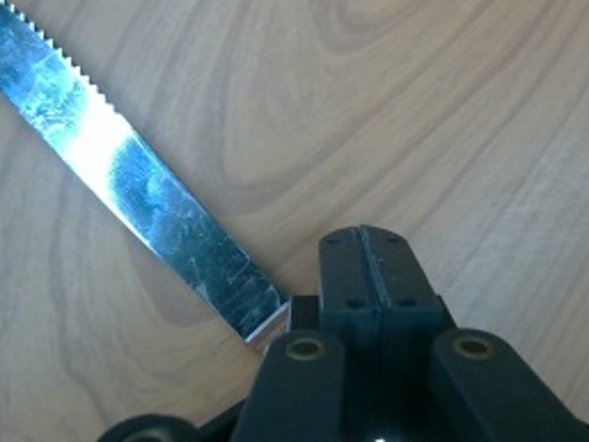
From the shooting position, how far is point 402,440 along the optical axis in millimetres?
78

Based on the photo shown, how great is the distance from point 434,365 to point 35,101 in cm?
9.5

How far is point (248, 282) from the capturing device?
0.363 feet

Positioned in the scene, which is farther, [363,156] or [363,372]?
[363,156]

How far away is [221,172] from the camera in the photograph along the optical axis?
11.2 cm

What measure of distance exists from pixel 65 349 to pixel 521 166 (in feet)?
0.370

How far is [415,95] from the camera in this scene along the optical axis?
11.6cm

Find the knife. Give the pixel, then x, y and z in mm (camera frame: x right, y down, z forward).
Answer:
[95, 147], at (-42, -16, 108)

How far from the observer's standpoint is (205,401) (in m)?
0.111

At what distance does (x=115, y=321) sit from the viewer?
11.0cm

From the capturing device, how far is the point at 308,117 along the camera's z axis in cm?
11.4

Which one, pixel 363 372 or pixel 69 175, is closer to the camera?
pixel 363 372

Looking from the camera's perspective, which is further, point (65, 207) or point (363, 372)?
point (65, 207)

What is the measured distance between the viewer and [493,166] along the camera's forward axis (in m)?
0.117

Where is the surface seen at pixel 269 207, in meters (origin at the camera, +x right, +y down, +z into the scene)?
(-0.006, -0.003, 0.113)

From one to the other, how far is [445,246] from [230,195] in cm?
5.2

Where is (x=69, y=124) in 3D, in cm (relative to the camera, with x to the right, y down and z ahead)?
(-4.8, -2.0, 10.8)
